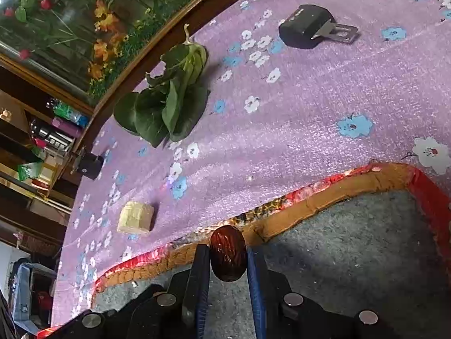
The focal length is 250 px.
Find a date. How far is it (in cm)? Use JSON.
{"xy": [227, 254], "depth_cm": 11.7}
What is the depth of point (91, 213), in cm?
46.0
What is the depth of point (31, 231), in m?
2.923
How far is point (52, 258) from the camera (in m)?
3.440
